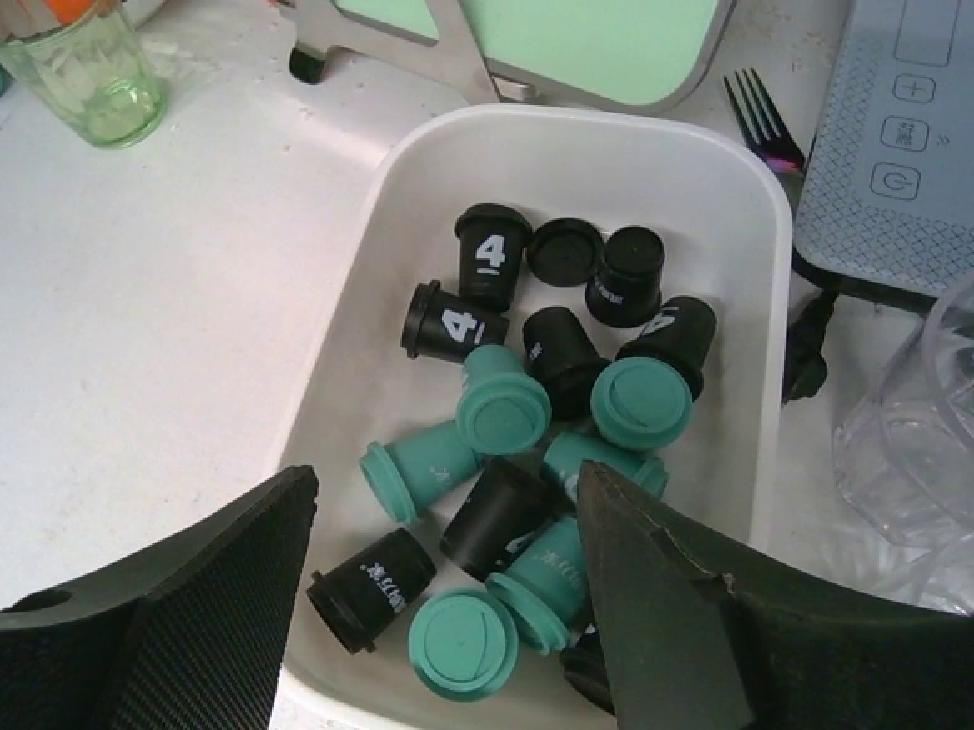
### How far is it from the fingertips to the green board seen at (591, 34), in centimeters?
22.6 centimeters

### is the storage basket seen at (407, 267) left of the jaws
yes

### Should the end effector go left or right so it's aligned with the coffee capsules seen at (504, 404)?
right

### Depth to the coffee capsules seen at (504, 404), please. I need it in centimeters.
24.2 centimeters

